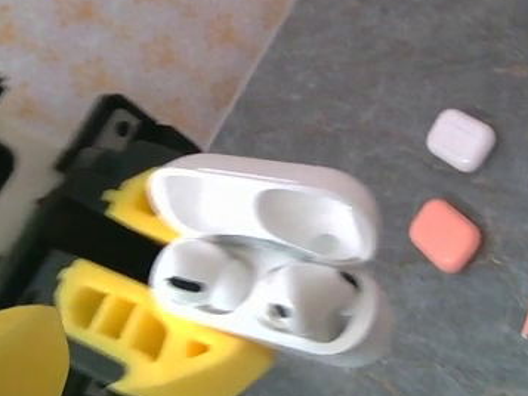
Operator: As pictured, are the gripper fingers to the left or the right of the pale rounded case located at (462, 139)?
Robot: left
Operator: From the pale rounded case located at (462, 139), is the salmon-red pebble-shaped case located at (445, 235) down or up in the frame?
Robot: down
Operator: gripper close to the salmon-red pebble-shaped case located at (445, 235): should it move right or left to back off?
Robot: left
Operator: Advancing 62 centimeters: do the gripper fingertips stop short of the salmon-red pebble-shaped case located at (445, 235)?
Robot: nope
